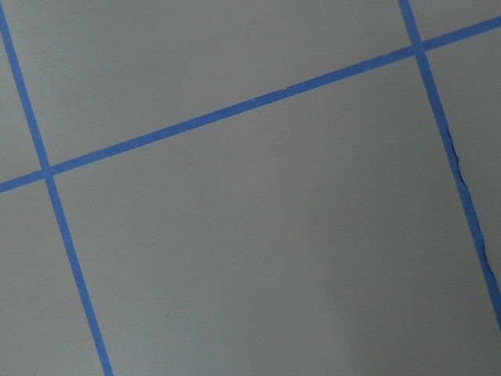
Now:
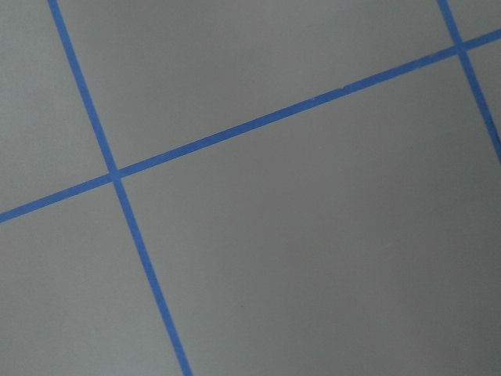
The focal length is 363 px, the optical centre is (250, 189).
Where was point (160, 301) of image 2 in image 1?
[88, 304]
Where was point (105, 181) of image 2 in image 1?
[37, 177]
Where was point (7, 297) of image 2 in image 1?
out of view
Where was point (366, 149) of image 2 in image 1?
[308, 156]
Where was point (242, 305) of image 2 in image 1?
[170, 314]
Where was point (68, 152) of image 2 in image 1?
[3, 146]
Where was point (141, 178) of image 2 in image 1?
[73, 176]
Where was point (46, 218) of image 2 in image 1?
out of view
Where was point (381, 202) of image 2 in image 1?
[321, 214]
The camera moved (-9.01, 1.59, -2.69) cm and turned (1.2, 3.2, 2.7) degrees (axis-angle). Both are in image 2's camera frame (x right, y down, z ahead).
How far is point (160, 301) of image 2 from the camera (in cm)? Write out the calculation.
Match in image 1: (88, 304)
Lens distortion: small
With the camera's turn undone = (88, 304) rotated by (-1.2, -3.2, -2.7) degrees = (68, 324)
Shift in x = 68 - 160 = -92 px
Pixels from centre = 68 - 250 = -182 px
Depth = (focal length × move right - pixels from centre × move ahead) / shift = (363 × (-9.01) - (-182) × (-2.69)) / (-92) = (-3270.63 - 489.58) / (-92) = -3760.21 / (-92) = 40.9 cm
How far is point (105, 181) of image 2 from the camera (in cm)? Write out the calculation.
Match in image 1: (37, 177)
Lens distortion: small
With the camera's turn undone = (37, 177) rotated by (-1.2, -3.2, -2.7) degrees = (9, 195)
Shift in x = 9 - 105 = -96 px
Pixels from centre = 9 - 250 = -241 px
Depth = (focal length × move right - pixels from centre × move ahead) / shift = (363 × (-9.01) - (-241) × (-2.69)) / (-96) = (-3270.63 - 648.29) / (-96) = -3918.92 / (-96) = 40.8 cm
